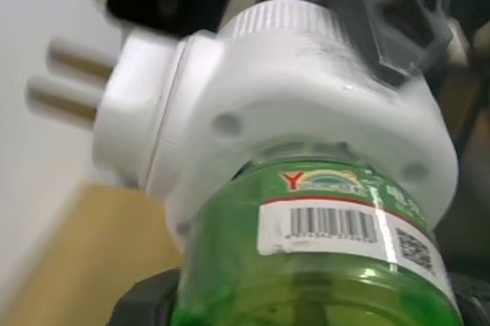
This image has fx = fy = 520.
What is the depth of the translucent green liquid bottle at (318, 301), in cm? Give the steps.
Physical size ≈ 3.8 cm
Opposite edges: (178, 301), (453, 301)
Size in the image = 453 - 178 = 275 px
Depth = focal length · physical size / size in the image = 520 · 3.8 / 275 = 7.2 cm
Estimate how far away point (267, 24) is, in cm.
10.7
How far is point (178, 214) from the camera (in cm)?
10.7
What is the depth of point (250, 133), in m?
0.097
